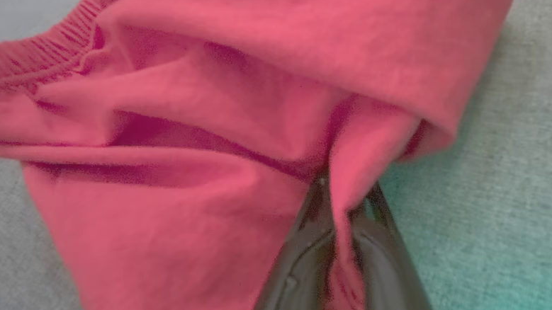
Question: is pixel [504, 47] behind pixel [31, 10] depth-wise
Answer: no

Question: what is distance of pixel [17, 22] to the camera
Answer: It's roughly 320 mm from the lens.

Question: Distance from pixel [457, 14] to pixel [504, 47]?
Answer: Somewhere around 41 mm.

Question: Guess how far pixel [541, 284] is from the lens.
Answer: Roughly 70 mm.

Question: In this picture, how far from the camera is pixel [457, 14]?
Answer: 80 mm or so.

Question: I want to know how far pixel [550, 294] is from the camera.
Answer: The depth is 69 mm.

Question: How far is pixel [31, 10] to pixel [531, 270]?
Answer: 397 mm

